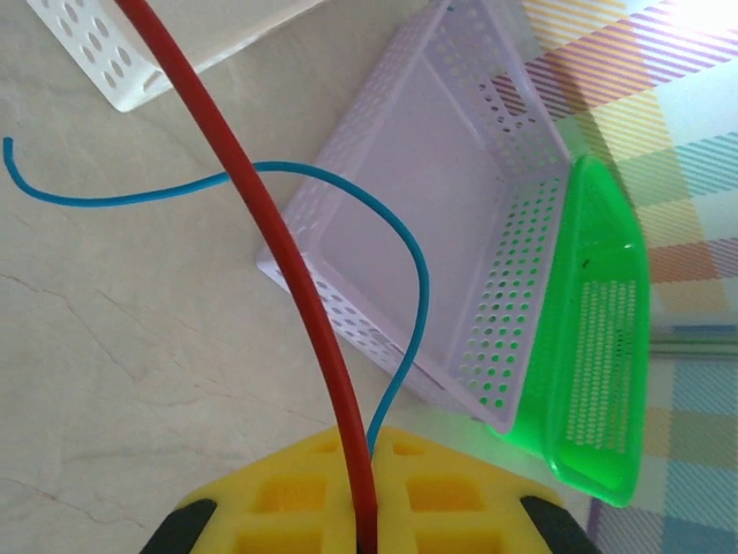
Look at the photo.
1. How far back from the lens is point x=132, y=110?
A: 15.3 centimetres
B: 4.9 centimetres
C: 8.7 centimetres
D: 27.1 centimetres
D
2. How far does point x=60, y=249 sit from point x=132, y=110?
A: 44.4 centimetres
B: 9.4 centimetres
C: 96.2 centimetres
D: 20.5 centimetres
B
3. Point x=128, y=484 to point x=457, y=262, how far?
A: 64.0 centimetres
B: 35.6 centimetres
B
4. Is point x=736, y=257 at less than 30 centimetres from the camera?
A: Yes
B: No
B
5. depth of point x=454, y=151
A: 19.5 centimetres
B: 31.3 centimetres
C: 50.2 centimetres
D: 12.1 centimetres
C
